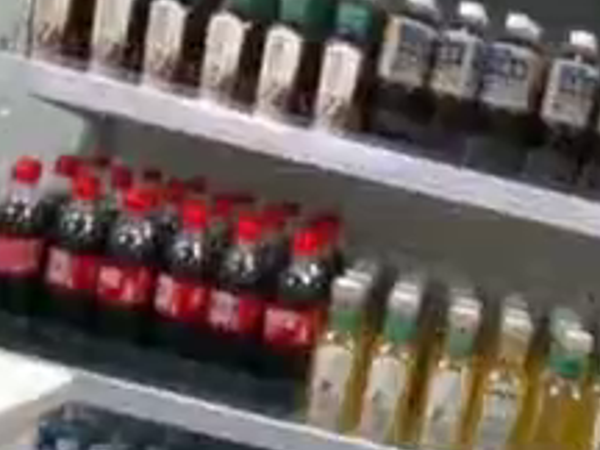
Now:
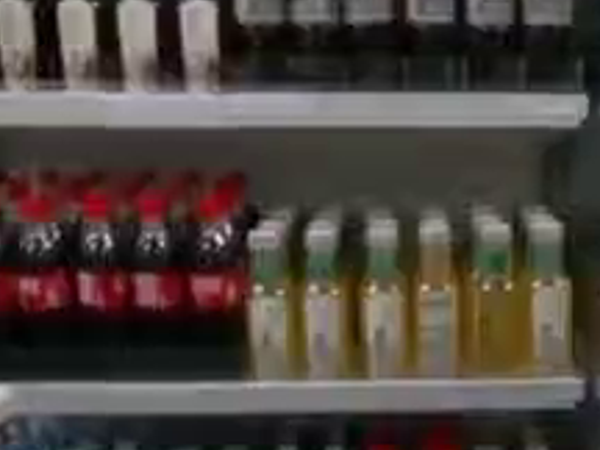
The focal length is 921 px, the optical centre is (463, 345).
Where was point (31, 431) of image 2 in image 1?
[66, 416]
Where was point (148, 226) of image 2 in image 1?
[239, 247]
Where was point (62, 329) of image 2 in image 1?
[131, 326]
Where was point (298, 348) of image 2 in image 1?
[355, 403]
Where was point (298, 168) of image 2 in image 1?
[393, 226]
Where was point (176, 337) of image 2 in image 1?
[238, 361]
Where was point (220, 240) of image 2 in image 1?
[305, 278]
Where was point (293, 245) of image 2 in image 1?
[373, 301]
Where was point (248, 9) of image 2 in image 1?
[392, 66]
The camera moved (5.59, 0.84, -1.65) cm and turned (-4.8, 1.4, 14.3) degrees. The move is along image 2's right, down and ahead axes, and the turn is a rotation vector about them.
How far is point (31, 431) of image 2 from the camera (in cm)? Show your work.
Match in image 1: (66, 416)
Lens distortion: small
Without the rotation = (66, 416) rotated by (4.8, -1.4, -14.3) degrees = (63, 439)
Shift in x = 63 - 31 = 32 px
Pixels from centre = 63 - 463 = -400 px
Depth = (focal length × move right - pixels from centre × move ahead) / shift = (921 × 5.59 - (-400) × (-1.65)) / 32 = (5148.39 - 660) / 32 = 4488.39 / 32 = 140.3 cm
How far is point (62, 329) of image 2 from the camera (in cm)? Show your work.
Match in image 1: (131, 326)
Lens distortion: small
Without the rotation = (131, 326) rotated by (4.8, -1.4, -14.3) degrees = (101, 335)
Shift in x = 101 - 62 = 39 px
Pixels from centre = 101 - 463 = -362 px
Depth = (focal length × move right - pixels from centre × move ahead) / shift = (921 × 5.59 - (-362) × (-1.65)) / 39 = (5148.39 - 597.3) / 39 = 4551.09 / 39 = 116.7 cm
